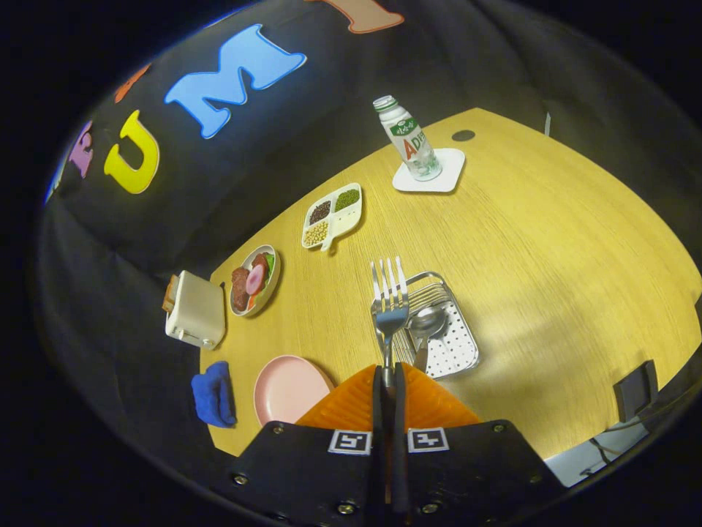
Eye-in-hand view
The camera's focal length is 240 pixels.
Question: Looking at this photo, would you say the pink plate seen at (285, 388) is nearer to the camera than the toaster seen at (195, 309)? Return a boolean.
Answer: True

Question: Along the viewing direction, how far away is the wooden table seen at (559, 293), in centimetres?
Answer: Around 19.0cm.

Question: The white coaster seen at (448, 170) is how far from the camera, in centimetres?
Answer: 39.6cm from the camera.

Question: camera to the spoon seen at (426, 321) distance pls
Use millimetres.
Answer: Its depth is about 259mm.

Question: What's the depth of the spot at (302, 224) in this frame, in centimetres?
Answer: Its depth is about 61.5cm.

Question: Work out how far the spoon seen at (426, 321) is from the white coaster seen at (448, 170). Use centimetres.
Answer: Roughly 32.8cm.

